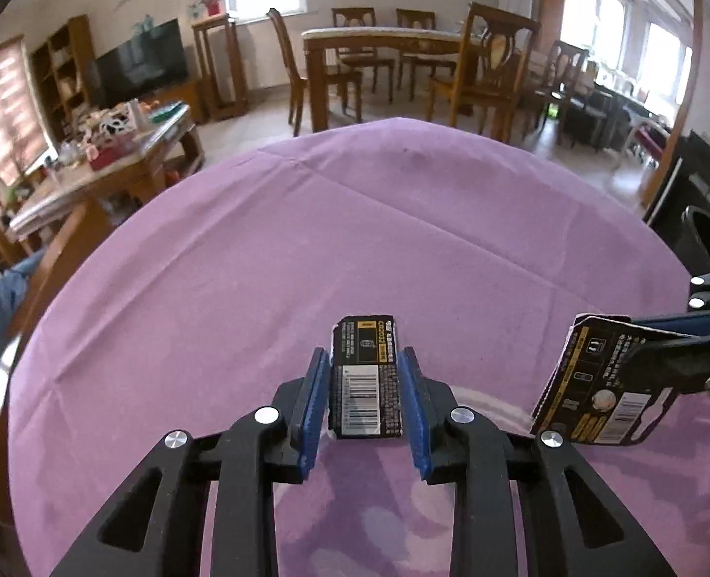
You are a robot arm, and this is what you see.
Prompt: I'm checking: point <383, 334> further than 6 cm from the camera? Write 1 for yes and 0 for no.
Response: 1

Prompt: Please tell me whether point <211, 154> or point <252, 115> is farther from the camera.
Response: point <252, 115>

Prompt: Along the viewing direction, how far away is point <180, 322> in cm? Digits only.
Response: 14.1

Prompt: distance camera point <486, 61>
Answer in cm. Digits only.
Response: 119.9

Prompt: Point <252, 115> from point <383, 334>, distance in cm? Digits only.
Response: 289.0

